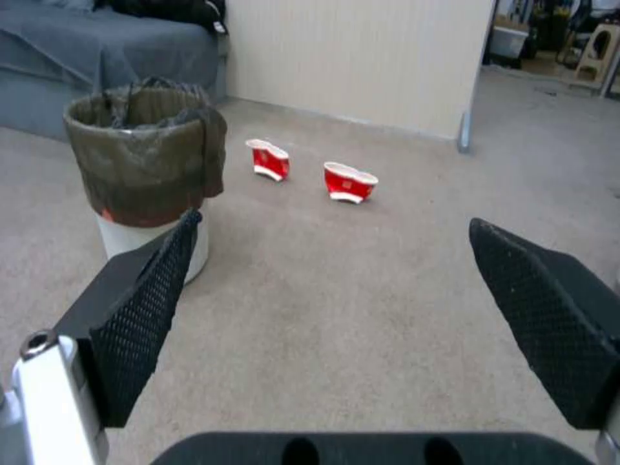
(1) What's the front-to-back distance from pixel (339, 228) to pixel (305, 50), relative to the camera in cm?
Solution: 67
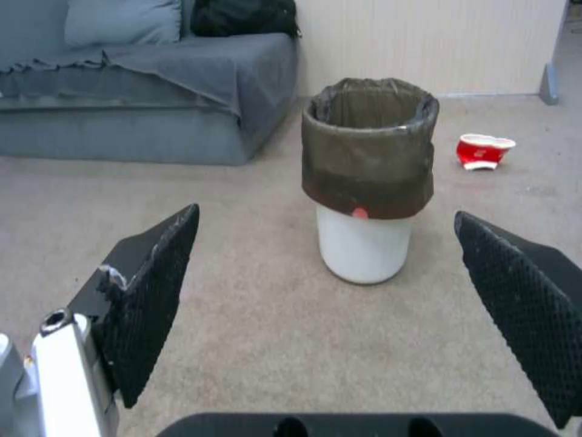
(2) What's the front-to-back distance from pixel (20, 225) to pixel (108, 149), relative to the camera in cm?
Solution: 30
